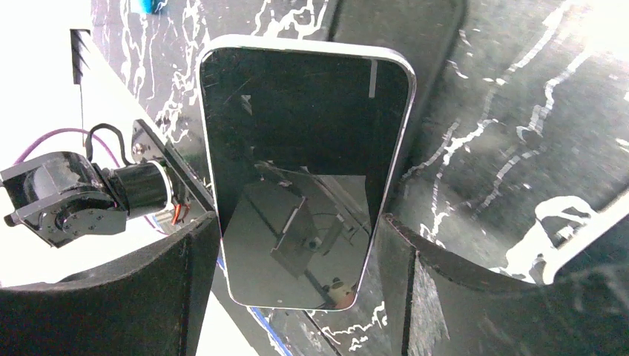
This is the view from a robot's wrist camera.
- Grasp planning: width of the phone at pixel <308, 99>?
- Approximately 2.8in.
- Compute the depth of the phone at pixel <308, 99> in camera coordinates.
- Maybe 4.2in.
